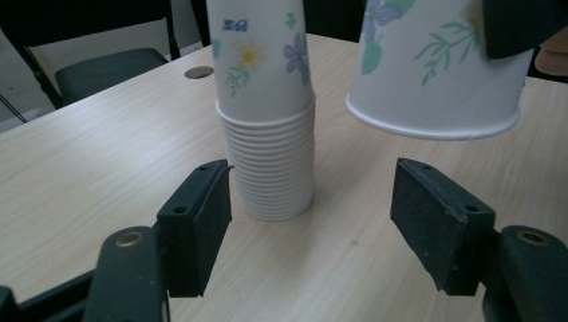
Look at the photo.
1. At what distance from the camera does point (x=228, y=89) appear?
(A) 31.1 cm
(B) 53.3 cm
(C) 18.1 cm
(D) 10.6 cm
C
2. What's the front-to-back distance from point (x=200, y=242) to point (x=219, y=43), relative to the camera?
(A) 9.2 cm
(B) 4.4 cm
A
3. distance from camera to point (x=235, y=149)?
(A) 21.4 cm
(B) 10.1 cm
A
4. Who's farther from the camera here, point (x=81, y=262) or point (x=441, y=263)?
(A) point (x=441, y=263)
(B) point (x=81, y=262)
B
5. Say the depth of point (x=469, y=258).
(A) 7.1 cm
(B) 27.8 cm
(C) 14.0 cm
(D) 55.2 cm
A
6. How distant is point (x=228, y=89) from point (x=235, y=149)?
(A) 15.2 cm
(B) 8.6 cm
(C) 4.9 cm
(D) 26.9 cm
C
